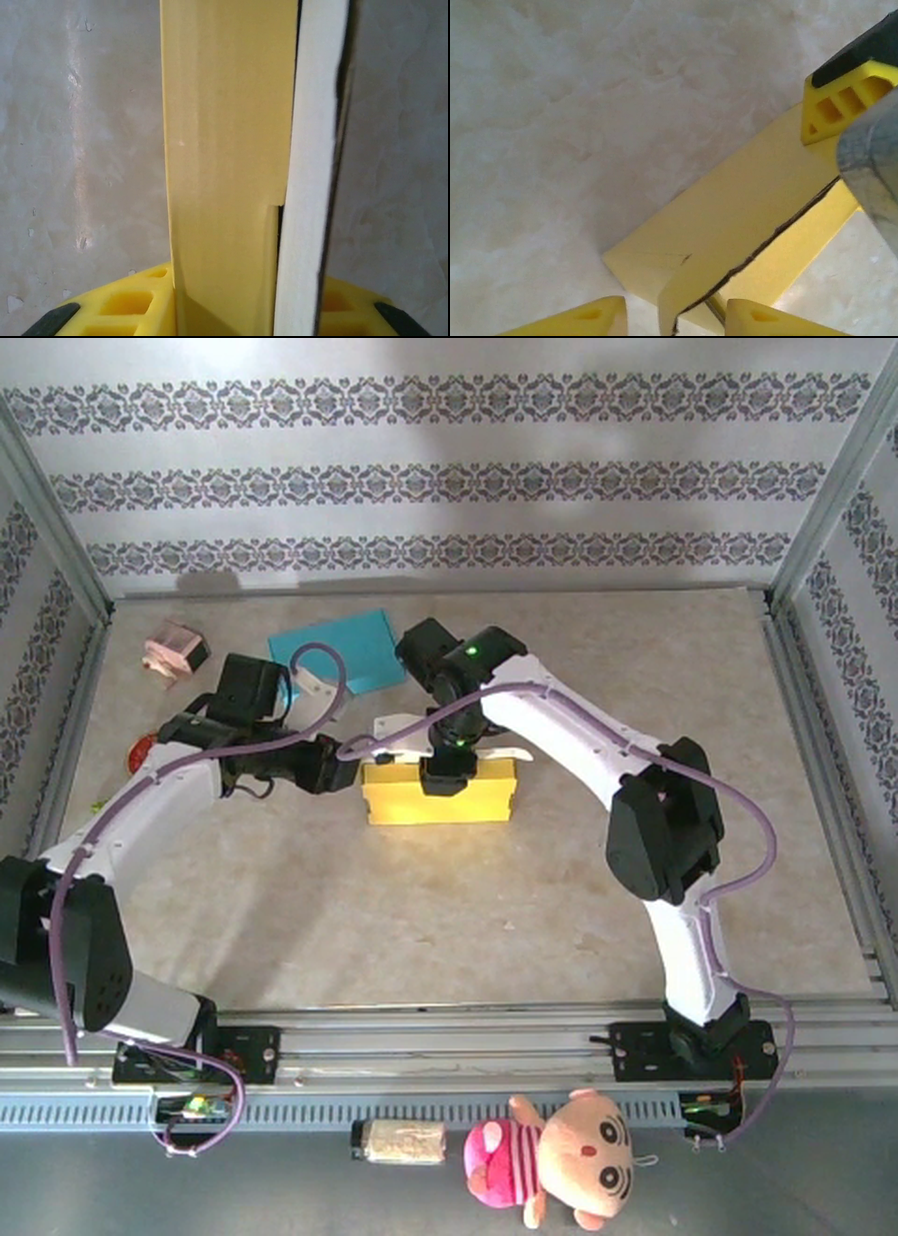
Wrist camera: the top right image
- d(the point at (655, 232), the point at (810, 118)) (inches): 4.0
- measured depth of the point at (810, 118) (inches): 5.8
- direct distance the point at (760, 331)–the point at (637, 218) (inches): 7.0
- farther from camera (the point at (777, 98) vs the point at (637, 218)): point at (777, 98)
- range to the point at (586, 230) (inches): 9.0
